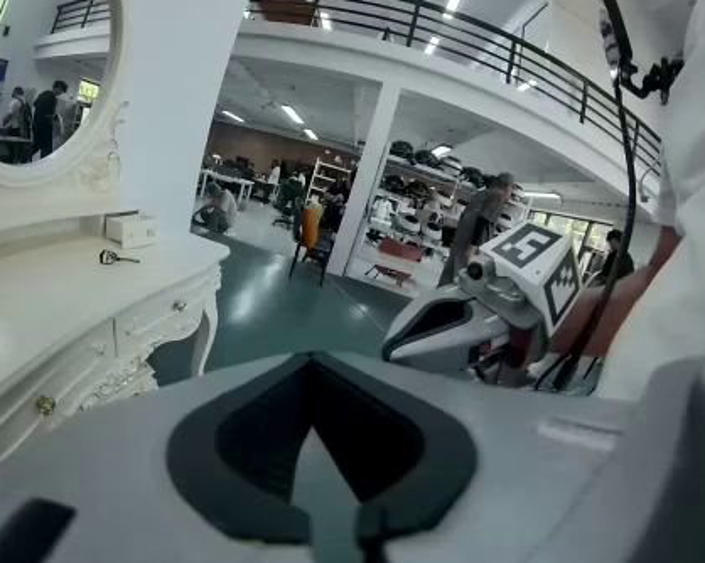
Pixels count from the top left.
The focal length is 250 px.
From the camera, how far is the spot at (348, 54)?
101.8 in
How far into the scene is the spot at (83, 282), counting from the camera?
15.3 in
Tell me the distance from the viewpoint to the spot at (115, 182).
23.9 in
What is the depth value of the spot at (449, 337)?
8.0 in
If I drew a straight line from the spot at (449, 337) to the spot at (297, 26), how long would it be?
159.2 in
